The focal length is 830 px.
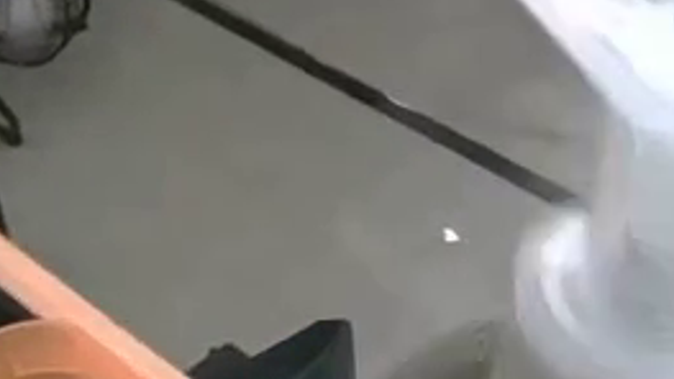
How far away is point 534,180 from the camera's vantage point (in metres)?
1.941

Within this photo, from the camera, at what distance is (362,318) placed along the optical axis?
1575mm

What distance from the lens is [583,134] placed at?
2106 millimetres

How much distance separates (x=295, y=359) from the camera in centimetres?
9.4

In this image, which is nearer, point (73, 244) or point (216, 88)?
point (73, 244)

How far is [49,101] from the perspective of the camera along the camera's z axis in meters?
2.126

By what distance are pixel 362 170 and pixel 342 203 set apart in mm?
132

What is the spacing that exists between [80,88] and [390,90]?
0.743 meters

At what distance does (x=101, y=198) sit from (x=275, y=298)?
465 mm

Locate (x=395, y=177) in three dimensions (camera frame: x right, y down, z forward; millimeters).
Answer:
(141, -26, 1935)

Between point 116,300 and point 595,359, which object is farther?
point 116,300

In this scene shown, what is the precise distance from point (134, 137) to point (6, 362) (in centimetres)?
178.5

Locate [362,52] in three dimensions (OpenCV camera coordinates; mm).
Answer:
(81, -383, 2388)

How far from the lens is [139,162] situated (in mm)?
1949

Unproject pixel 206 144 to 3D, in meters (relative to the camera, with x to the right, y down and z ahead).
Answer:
(-0.283, -0.101, 2.011)

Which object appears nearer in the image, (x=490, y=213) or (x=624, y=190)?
(x=624, y=190)

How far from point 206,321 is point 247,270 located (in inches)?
5.99

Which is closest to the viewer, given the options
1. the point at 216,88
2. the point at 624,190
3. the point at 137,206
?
the point at 624,190

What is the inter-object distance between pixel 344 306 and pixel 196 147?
0.599m

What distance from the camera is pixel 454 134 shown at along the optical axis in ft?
6.815

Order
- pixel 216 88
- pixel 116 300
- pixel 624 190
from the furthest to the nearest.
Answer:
pixel 216 88, pixel 116 300, pixel 624 190

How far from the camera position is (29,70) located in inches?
87.43

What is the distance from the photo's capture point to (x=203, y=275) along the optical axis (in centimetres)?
166.9
